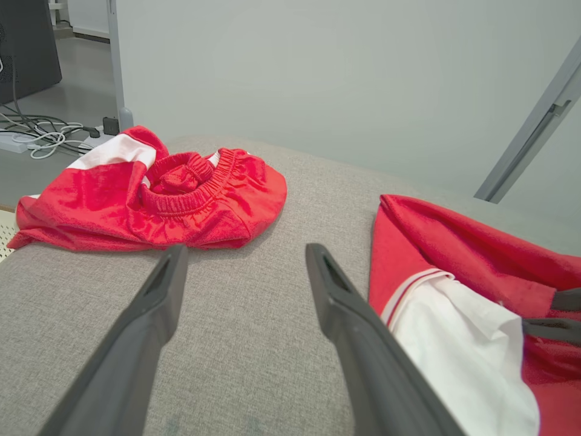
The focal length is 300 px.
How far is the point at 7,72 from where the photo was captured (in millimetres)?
1120

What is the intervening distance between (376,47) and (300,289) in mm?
565

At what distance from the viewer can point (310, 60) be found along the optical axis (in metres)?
0.639

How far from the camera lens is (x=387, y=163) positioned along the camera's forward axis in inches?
29.21

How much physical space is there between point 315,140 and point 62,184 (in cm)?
58.6

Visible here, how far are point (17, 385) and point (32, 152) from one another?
113.1 cm

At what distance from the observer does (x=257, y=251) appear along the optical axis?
0.265m

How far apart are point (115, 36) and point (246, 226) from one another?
734 mm

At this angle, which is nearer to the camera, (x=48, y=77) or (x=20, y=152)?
(x=20, y=152)

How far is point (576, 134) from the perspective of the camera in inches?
25.49

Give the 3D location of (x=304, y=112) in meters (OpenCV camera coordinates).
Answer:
(0.032, -0.246, 0.705)

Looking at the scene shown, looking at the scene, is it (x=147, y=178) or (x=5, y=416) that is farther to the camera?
(x=147, y=178)

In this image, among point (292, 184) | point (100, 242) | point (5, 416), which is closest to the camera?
point (5, 416)

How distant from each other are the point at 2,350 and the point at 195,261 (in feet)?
0.451

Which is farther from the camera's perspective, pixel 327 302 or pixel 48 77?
pixel 48 77

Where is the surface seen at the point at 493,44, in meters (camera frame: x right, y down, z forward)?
(0.376, -0.322, 0.578)

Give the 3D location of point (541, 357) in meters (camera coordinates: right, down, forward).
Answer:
(0.170, 0.095, 0.219)

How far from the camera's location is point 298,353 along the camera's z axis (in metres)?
0.203

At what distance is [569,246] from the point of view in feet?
1.331

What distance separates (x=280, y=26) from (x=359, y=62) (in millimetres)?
181

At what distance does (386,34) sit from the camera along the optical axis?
1.949 feet

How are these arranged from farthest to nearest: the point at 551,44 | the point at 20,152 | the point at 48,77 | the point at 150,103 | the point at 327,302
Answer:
the point at 48,77 > the point at 20,152 > the point at 150,103 > the point at 551,44 > the point at 327,302

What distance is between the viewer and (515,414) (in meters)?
0.180
